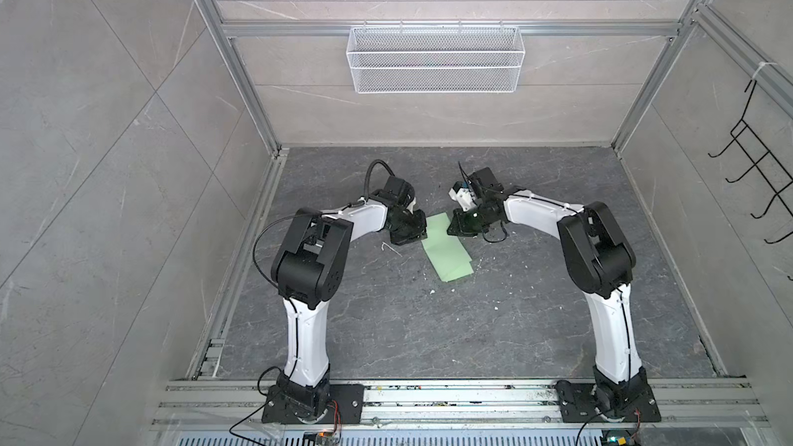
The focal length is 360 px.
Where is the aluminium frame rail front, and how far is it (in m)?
(200, 404), 0.760 m
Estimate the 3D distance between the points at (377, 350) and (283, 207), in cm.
51.3
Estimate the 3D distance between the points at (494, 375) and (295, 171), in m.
0.83
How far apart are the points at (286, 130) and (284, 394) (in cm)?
82.6
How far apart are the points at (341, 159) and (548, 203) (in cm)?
74.2
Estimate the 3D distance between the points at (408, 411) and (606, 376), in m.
0.39
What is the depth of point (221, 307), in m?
0.94
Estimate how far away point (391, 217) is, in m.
0.78
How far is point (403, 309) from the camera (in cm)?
88.1
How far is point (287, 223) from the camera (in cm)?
103.5
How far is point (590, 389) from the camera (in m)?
0.77
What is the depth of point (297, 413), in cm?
68.3
